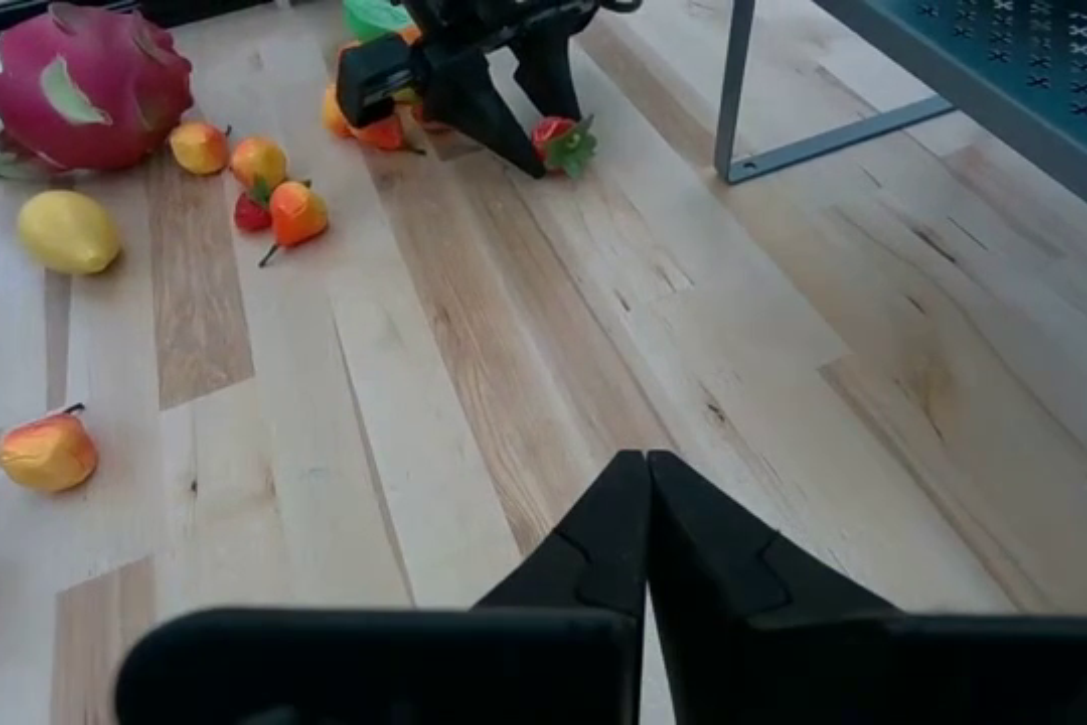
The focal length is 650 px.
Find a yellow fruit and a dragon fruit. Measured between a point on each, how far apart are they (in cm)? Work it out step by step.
Yellow fruit: pixel (67, 228), depth ≈ 34.6 cm
Dragon fruit: pixel (89, 99), depth ≈ 37.1 cm
Gap across the image ≈ 8.0 cm
Depth gap = 37.1 - 34.6 = 2.5 cm
Total distance = √(gap across the image² + depth gap²) = √(8.0² + 2.5²) = 8.4 cm
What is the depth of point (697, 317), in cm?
32.2
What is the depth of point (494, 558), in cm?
25.8
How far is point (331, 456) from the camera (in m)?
0.29
